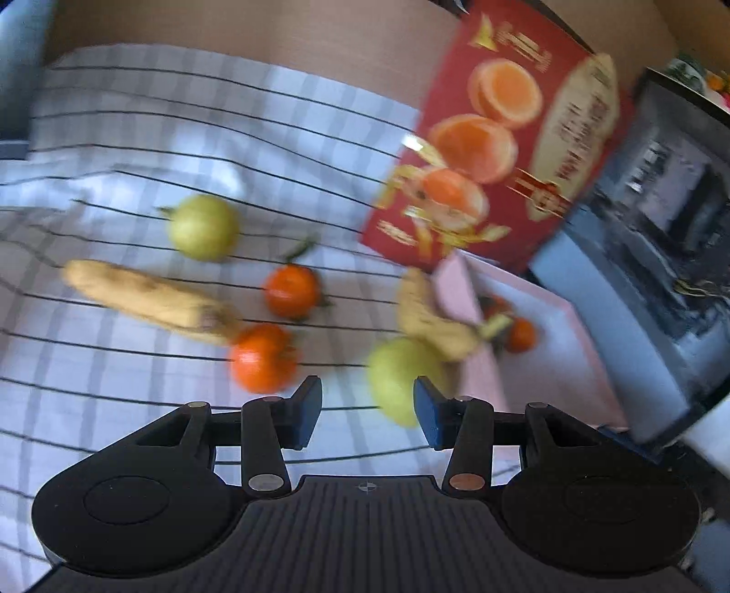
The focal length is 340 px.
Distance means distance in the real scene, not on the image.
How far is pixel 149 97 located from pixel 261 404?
0.357 m

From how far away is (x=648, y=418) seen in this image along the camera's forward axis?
279 millimetres

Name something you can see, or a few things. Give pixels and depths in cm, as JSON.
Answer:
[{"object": "curved banana", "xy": [434, 319], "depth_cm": 28.1}, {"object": "round green pear", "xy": [204, 227], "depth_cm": 25.5}, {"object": "long speckled banana", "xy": [151, 301], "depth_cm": 20.1}, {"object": "pink box", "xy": [566, 347], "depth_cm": 38.4}, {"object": "checked cloth", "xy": [114, 151], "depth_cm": 25.4}, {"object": "leaf", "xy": [301, 249], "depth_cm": 27.9}]

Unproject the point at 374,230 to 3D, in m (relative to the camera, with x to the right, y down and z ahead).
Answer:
(0.010, -0.082, 0.391)

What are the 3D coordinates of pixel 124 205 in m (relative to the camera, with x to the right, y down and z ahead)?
(-0.232, -0.091, 0.258)

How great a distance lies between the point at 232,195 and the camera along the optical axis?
1.009 ft

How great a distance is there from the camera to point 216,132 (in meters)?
0.291

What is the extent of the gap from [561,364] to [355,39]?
0.460m

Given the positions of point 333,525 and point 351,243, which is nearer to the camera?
point 333,525

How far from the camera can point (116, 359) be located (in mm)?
191

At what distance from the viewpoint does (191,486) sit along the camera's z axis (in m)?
0.054

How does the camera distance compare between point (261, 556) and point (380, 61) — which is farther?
point (380, 61)

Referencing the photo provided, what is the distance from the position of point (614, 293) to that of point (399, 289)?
0.284 meters

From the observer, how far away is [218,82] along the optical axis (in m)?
0.290

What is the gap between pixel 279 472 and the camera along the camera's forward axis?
6.3cm

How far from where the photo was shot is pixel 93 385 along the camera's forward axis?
0.557 ft

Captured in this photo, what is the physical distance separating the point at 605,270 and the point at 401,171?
0.324m

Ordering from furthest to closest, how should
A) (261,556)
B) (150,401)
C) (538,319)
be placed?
1. (538,319)
2. (150,401)
3. (261,556)
